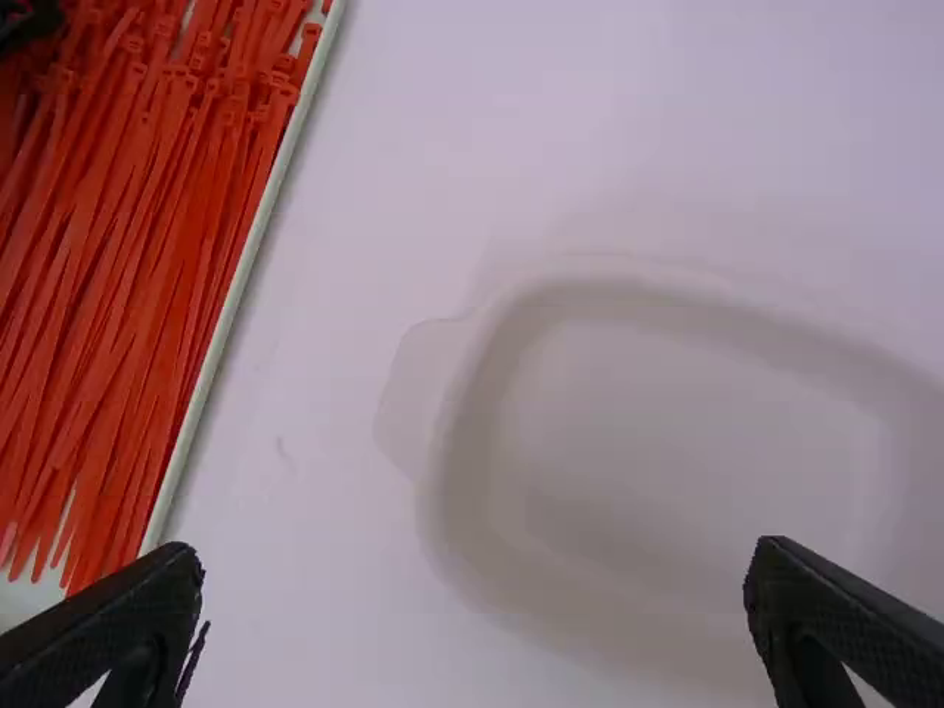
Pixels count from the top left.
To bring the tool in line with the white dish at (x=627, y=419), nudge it right.
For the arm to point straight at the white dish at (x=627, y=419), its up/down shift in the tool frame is 5.6 cm down.
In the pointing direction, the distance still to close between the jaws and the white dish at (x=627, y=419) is 13.8 cm.
